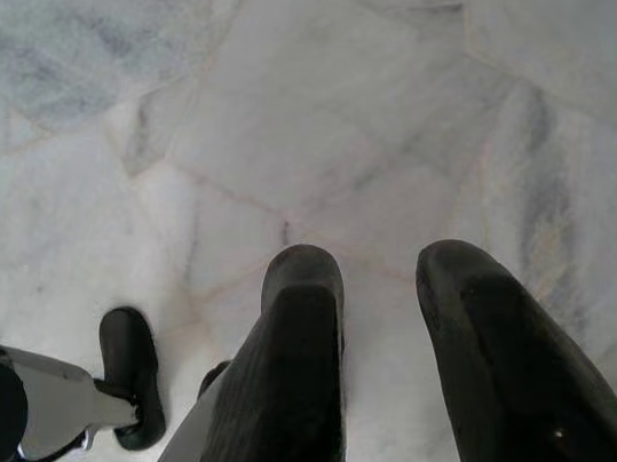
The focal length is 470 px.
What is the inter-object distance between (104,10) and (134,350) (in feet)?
1.547

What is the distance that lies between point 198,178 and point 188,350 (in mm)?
239

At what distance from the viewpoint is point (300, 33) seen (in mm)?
635

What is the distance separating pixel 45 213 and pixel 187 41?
0.312 meters

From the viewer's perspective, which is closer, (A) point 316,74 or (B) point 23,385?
(B) point 23,385

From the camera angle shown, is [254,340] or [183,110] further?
[183,110]

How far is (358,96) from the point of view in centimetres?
63.1

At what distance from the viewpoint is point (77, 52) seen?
65.1 centimetres

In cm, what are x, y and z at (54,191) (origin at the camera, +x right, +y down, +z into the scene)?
(-35.8, -5.5, 65.2)

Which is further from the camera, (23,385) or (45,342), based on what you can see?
(45,342)

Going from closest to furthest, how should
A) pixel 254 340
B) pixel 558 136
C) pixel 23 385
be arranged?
1. pixel 254 340
2. pixel 23 385
3. pixel 558 136

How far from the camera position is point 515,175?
623 millimetres

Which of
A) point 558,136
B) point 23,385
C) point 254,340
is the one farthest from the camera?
point 558,136

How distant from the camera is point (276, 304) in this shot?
0.231ft

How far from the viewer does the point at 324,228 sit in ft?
2.073

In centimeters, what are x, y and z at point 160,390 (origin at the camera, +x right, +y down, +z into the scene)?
(-20.7, 22.4, 64.2)

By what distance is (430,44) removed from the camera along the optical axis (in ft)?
2.059

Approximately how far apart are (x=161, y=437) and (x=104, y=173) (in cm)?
37.8

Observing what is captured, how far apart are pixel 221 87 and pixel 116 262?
284 mm

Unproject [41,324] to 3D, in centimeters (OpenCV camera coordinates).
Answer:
(-37.8, 13.3, 65.2)

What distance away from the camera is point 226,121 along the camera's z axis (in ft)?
2.097

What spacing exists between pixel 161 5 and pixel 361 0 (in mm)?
275

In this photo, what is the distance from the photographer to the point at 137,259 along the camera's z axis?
0.644m
